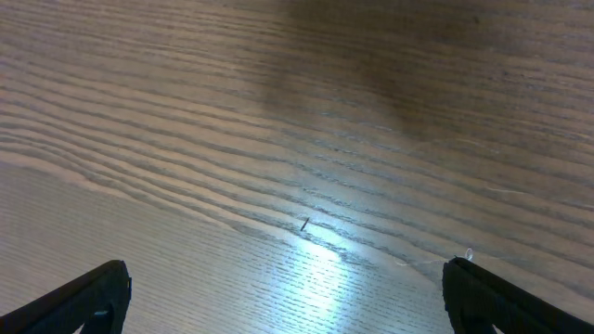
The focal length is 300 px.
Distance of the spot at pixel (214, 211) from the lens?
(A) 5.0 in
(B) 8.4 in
(B)
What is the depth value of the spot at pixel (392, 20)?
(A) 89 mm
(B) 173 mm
(B)
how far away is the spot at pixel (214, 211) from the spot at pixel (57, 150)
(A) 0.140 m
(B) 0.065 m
(A)
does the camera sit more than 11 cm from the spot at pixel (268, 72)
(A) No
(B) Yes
(B)
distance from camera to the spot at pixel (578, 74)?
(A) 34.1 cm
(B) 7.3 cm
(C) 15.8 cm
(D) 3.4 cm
(C)
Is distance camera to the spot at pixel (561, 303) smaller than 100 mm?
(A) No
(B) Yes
(A)
